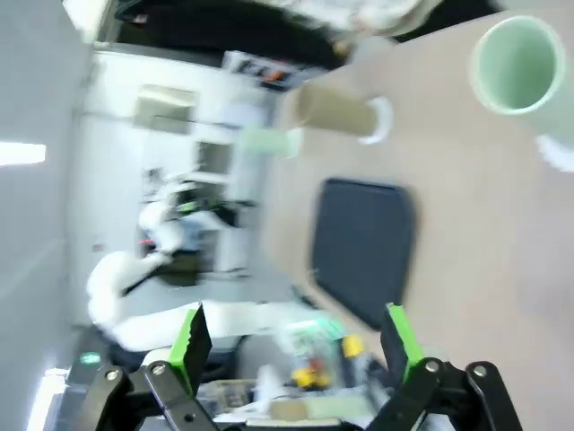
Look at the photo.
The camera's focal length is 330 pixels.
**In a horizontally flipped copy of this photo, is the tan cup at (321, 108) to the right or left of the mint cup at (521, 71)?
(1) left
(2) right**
(2) right

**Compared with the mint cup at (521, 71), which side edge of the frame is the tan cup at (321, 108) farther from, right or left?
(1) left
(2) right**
(2) right

